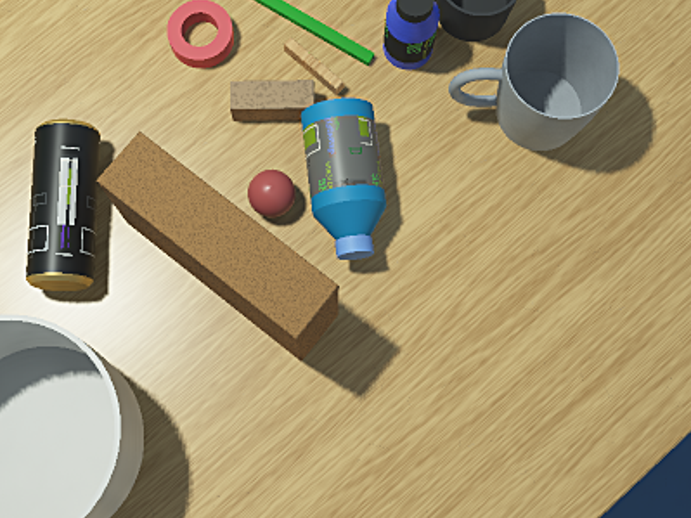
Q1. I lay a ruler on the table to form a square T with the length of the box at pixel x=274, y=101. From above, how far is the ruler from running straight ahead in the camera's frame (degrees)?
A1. 1

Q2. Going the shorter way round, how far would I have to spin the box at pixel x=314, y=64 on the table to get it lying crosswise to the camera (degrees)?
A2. 42

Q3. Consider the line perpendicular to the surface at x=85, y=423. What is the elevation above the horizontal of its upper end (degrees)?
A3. 90

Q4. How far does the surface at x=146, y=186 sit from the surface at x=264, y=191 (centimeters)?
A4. 12

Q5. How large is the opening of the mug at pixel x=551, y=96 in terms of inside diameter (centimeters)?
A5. 9

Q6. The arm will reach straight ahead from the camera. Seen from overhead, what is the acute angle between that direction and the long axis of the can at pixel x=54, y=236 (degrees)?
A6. 3

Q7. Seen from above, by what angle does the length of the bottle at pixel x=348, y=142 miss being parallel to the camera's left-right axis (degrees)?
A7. 83

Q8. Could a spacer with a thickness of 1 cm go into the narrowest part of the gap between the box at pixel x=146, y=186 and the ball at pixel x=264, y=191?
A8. Yes

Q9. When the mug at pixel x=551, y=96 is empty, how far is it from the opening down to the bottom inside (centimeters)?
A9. 10

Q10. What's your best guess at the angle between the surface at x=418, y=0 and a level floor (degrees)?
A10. 0

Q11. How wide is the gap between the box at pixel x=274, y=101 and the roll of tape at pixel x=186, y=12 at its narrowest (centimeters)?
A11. 3

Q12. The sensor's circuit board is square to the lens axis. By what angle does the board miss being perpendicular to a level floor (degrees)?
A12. 77

